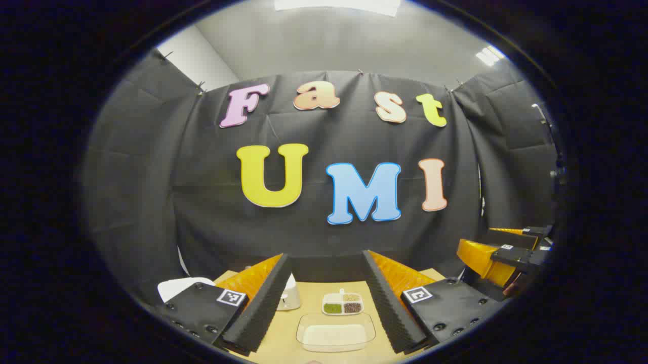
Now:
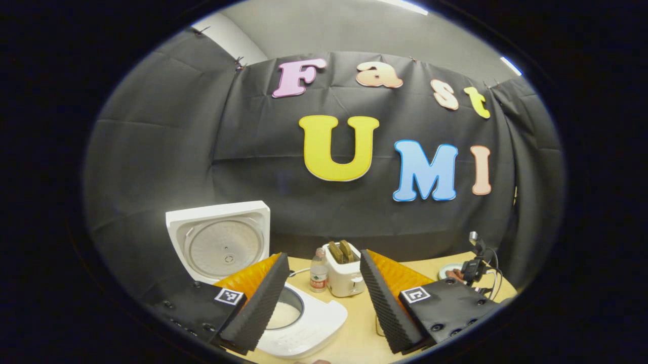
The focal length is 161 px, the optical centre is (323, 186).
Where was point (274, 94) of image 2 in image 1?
[221, 124]
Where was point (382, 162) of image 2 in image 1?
[316, 186]
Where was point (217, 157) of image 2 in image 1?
[176, 184]
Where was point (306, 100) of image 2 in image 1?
[247, 129]
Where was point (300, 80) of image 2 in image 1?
[244, 108]
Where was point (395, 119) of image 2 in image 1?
[330, 141]
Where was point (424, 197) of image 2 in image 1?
[362, 219]
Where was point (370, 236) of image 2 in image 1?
[308, 257]
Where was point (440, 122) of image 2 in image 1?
[382, 138]
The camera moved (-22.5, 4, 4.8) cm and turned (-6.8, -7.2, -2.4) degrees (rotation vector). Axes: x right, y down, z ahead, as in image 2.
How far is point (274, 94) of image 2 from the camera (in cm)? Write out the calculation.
Match in image 1: (221, 124)
Lens distortion: too large to triangulate
Depth ≈ 73.4 cm
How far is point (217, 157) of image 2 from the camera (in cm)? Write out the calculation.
Match in image 1: (176, 184)
Lens distortion: too large to triangulate
Depth ≈ 76.9 cm
